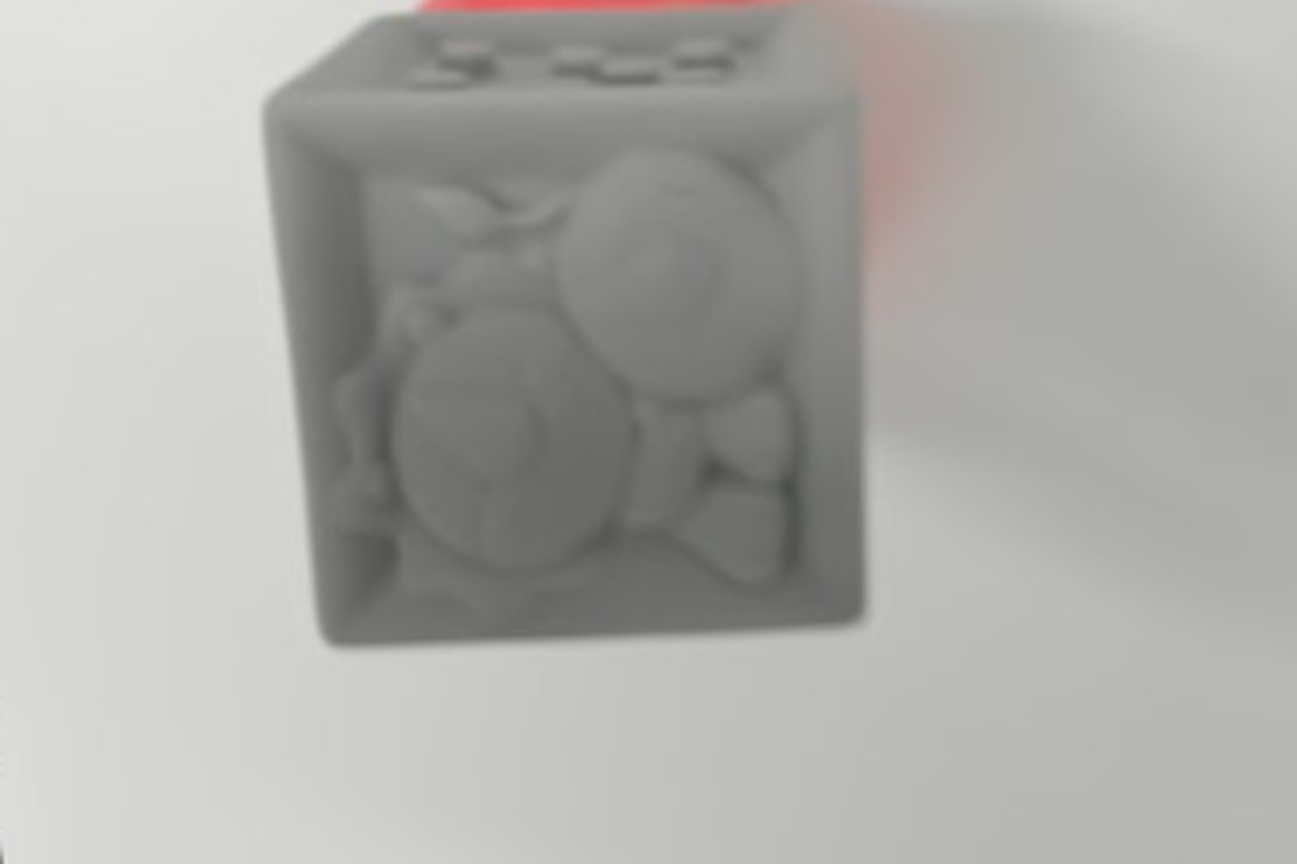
**Question:** Camera-to-grey cube at 568,225 range? Roughly is fine.
**Answer:** Around 16 centimeters.

**Question:** Could you tell me the width of the grey cube at 568,225? Roughly is fine.
**Answer:** Around 5 centimeters.

